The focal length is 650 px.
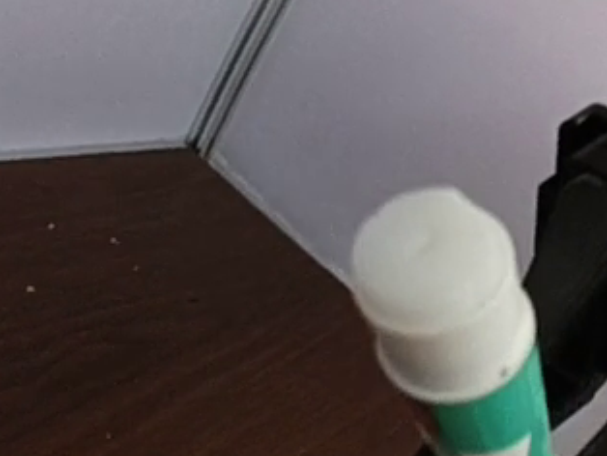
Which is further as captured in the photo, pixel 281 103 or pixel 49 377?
pixel 281 103

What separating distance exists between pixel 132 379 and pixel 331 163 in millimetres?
402

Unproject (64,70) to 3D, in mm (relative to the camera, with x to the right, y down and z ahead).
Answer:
(-243, -153, 613)

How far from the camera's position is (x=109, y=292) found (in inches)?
20.06

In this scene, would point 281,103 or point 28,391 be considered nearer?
point 28,391

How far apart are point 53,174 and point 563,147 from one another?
1.801 ft

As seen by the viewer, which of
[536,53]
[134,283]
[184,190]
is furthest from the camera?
[184,190]

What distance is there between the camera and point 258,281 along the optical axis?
63.0 centimetres

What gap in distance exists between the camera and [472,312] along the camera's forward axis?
6.2 centimetres

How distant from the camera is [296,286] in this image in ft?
2.141

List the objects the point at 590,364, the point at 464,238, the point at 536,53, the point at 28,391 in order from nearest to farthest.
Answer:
the point at 464,238 → the point at 590,364 → the point at 28,391 → the point at 536,53

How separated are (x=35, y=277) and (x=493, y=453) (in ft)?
1.525

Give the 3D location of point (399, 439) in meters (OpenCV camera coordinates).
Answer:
(0.077, 0.178, 0.524)

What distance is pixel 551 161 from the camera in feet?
2.047

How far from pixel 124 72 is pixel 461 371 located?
676 millimetres

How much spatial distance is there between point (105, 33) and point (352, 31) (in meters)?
0.283

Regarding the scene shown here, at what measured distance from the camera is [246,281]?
620 millimetres

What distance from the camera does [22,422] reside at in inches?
14.54

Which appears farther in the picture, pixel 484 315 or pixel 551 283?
pixel 551 283

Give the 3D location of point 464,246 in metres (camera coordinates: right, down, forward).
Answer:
(0.016, 0.002, 0.062)

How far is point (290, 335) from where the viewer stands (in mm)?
582

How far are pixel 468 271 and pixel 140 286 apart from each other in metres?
0.501

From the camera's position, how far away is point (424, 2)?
0.678 metres
